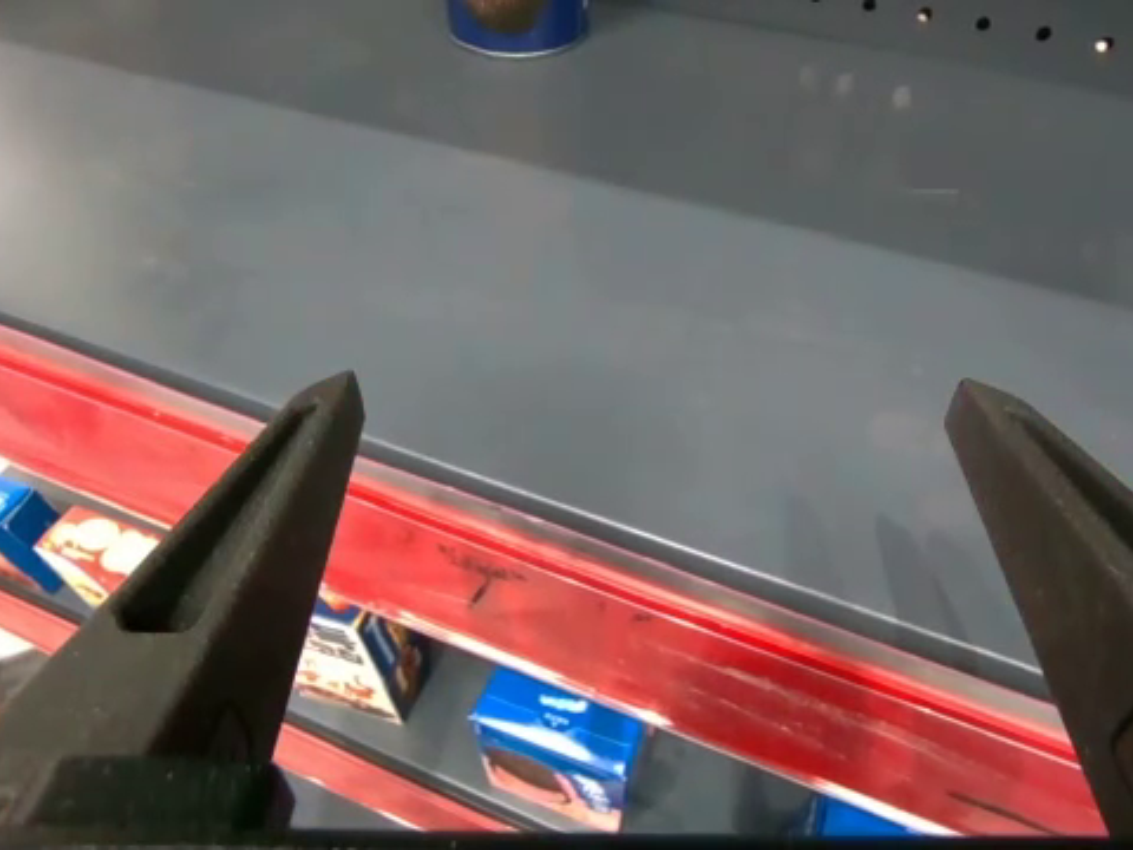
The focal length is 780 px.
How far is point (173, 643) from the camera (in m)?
0.07
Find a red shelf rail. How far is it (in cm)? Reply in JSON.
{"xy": [909, 740], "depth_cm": 17.3}
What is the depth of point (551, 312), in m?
0.23
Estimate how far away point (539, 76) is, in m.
0.31
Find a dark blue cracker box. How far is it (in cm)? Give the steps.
Pixel: (558, 744)
Opposite edges: (473, 716), (626, 778)
Size in pixels = √((626 - 473)² + (778 - 716)²) = 165 px
Actual size ≈ 9.5 cm
Distance from the camera = focal length · actual size / size in pixels = 780 · 9.5 / 165 = 44.9 cm
